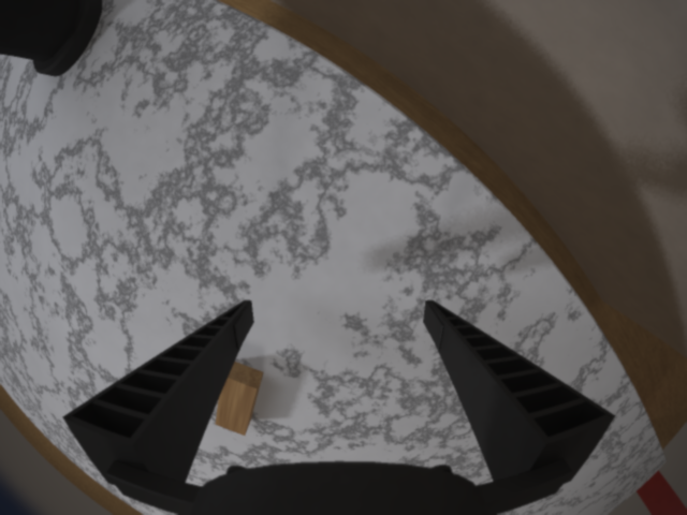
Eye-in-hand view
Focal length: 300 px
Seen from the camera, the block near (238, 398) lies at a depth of 0.192 m.
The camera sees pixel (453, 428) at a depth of 0.222 m.
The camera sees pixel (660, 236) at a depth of 0.336 m.
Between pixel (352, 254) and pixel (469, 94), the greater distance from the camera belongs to pixel (469, 94).
